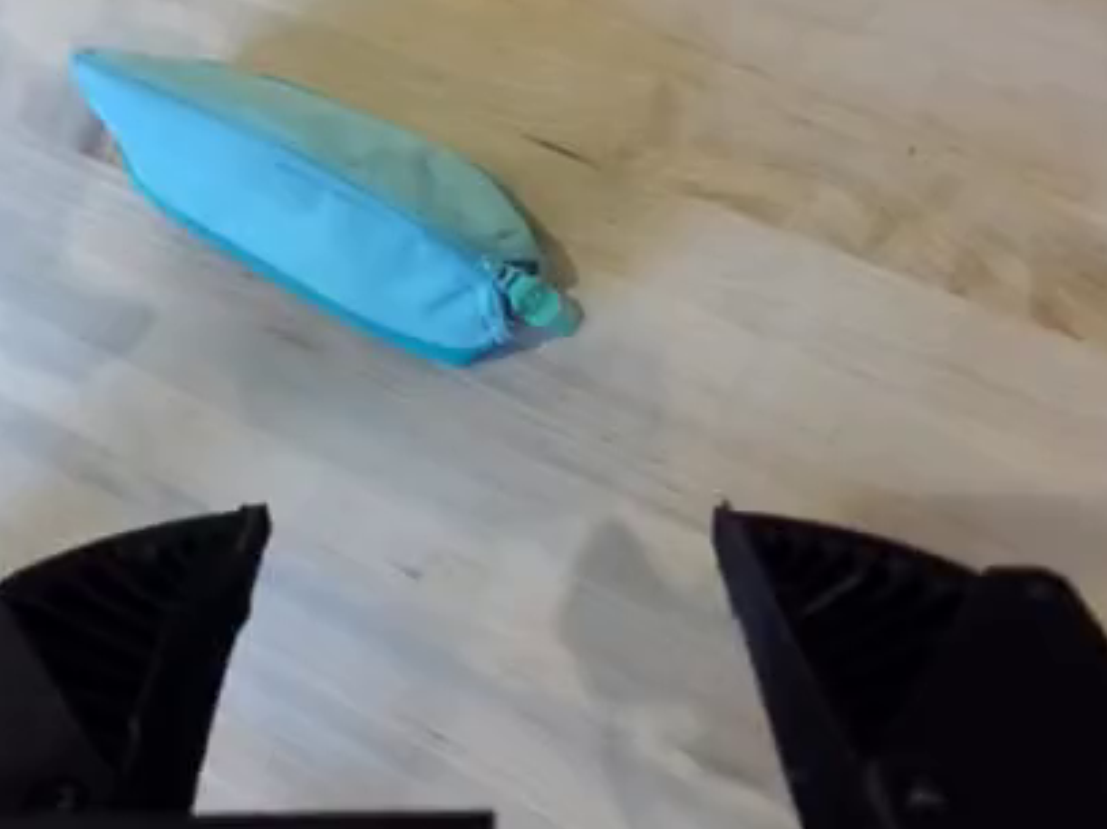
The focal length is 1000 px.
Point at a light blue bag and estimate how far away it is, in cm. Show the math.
Location: (346, 207)
Opposite edges: (75, 74), (574, 323)
Size in the image = √((574 − 75)² + (323 − 74)²) = 558 px
Real size ≈ 24.4 cm
Distance = focal length × real size ÷ size in the image = 1000 × 24.4 ÷ 558 = 43.7 cm
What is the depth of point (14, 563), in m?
0.535
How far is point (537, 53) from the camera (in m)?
0.475
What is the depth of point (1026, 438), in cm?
40.8
